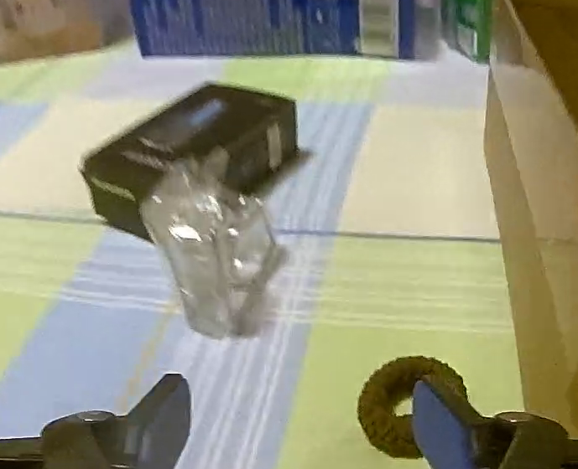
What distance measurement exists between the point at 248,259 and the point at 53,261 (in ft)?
0.448

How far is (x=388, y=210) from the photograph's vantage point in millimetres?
386

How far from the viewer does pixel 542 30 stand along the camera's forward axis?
0.374m

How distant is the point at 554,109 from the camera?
20.6cm

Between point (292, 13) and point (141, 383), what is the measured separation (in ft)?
1.324

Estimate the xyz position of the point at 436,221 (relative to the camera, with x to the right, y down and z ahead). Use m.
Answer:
(0.089, -0.008, 0.374)

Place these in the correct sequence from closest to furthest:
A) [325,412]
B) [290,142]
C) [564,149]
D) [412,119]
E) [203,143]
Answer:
[564,149]
[325,412]
[203,143]
[290,142]
[412,119]

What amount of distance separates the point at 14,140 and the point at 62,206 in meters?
0.136

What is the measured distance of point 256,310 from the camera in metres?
0.323

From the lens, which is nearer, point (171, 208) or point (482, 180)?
point (171, 208)

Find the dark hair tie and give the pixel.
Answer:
(391,408)

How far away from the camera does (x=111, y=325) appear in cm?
31.9

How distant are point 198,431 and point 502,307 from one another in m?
0.164

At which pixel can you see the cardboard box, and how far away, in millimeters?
(571, 261), 187 millimeters

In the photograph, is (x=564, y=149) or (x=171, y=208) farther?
(x=171, y=208)

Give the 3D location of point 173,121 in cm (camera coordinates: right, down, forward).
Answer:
(-7.6, -7.4, 40.5)

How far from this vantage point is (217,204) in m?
0.300

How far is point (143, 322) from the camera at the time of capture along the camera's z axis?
321 mm

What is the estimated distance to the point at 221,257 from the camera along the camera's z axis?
0.287m
